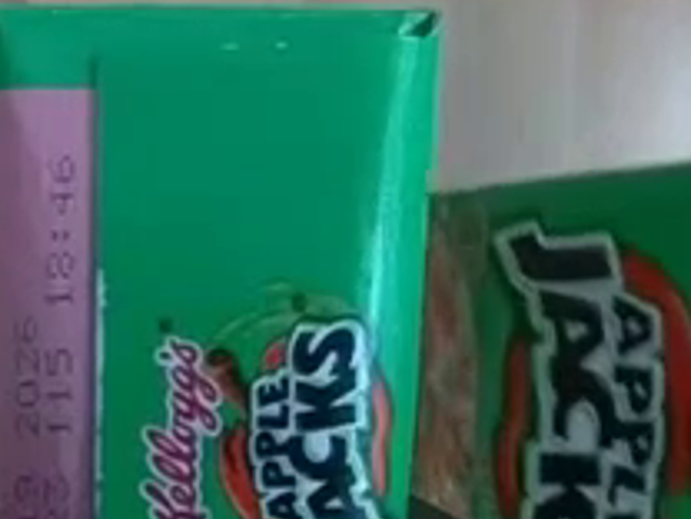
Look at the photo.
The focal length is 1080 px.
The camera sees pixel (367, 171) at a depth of 3.5 inches.
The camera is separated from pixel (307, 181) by 3.5 inches.
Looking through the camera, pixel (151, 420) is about 3.3 inches away.
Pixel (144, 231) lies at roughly 3.3 inches from the camera.
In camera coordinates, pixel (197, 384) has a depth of 3.3 inches.
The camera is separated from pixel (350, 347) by 3.5 inches.
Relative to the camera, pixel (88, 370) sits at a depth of 3.3 inches.
